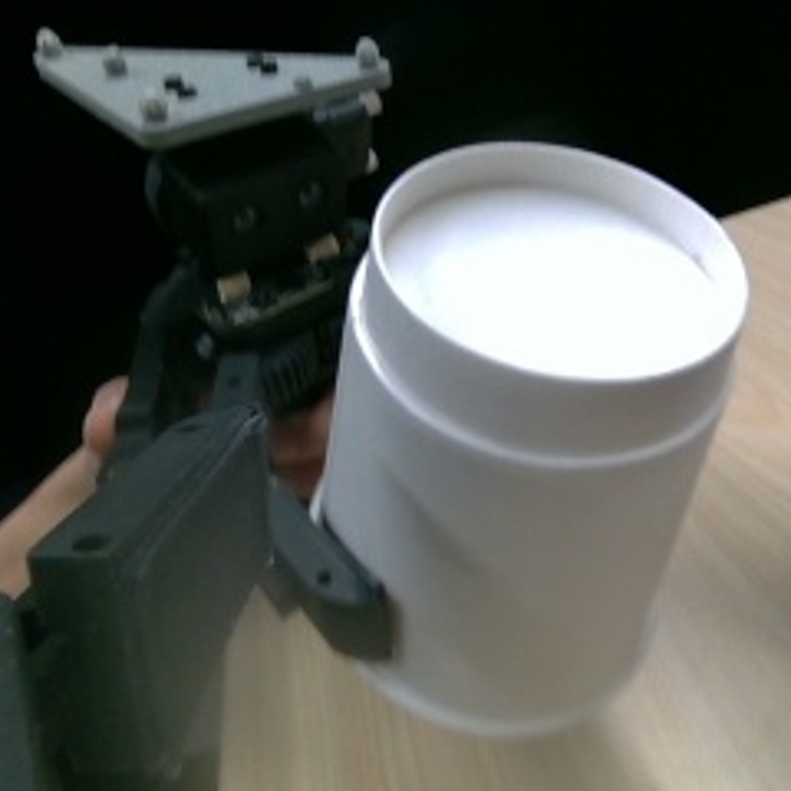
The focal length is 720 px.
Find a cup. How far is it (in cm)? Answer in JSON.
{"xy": [548, 294], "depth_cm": 11.0}
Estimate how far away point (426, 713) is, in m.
0.146
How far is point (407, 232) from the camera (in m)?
0.114
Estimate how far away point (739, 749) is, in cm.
20.1
